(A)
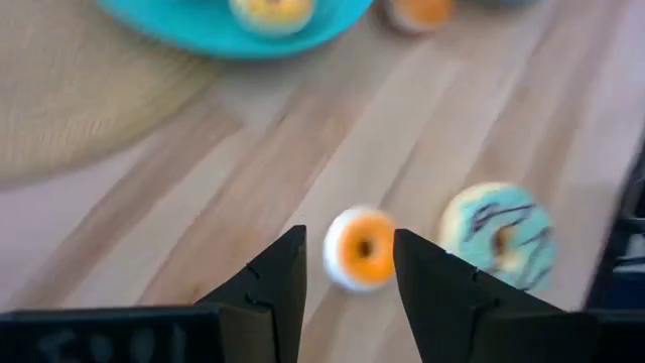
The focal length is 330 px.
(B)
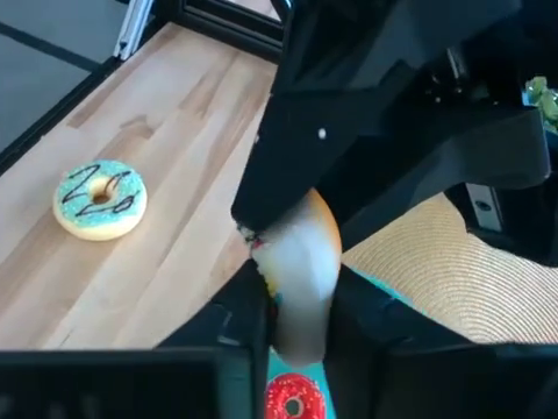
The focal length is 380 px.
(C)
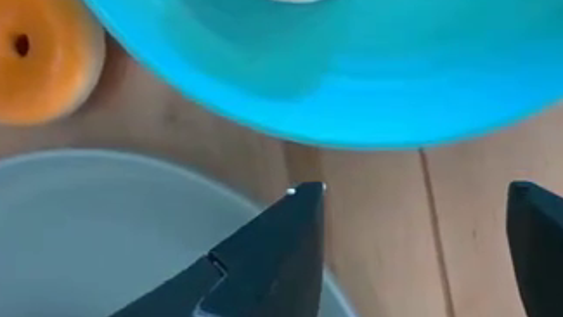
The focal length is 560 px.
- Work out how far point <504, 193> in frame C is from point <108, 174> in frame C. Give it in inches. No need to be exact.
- About 5 inches
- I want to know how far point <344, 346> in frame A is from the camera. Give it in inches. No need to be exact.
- About 8 inches
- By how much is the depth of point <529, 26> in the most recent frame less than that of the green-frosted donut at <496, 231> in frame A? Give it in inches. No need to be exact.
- 2 inches
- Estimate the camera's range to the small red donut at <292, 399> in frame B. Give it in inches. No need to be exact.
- About 11 inches
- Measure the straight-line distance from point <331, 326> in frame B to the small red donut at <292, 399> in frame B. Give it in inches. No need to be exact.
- About 9 inches
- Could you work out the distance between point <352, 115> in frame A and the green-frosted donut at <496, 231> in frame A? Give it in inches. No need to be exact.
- About 5 inches
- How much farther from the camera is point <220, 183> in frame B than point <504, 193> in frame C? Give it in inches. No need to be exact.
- 9 inches
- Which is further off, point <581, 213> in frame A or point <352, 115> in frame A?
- Point <581, 213> in frame A
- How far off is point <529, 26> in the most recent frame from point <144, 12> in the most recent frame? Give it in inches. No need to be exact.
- About 4 inches
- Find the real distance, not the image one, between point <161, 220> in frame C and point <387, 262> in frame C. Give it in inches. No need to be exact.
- About 3 inches
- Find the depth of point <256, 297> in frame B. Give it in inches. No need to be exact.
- About 3 inches
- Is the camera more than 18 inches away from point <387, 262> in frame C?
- No
